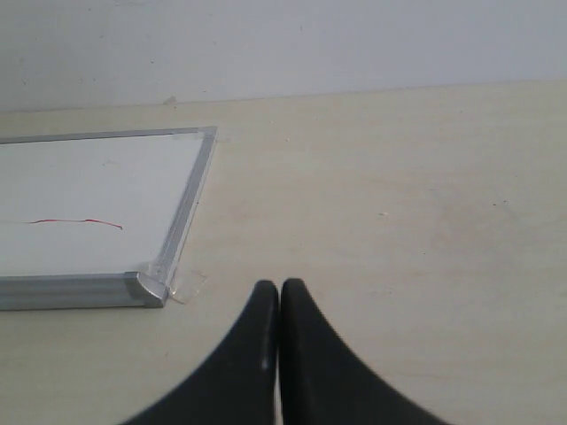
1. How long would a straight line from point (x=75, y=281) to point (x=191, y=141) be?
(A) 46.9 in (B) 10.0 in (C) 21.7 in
(B)
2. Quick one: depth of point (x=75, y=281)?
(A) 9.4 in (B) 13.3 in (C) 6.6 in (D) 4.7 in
(B)
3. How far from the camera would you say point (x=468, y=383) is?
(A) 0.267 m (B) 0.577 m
(A)
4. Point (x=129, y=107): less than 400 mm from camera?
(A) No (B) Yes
(A)
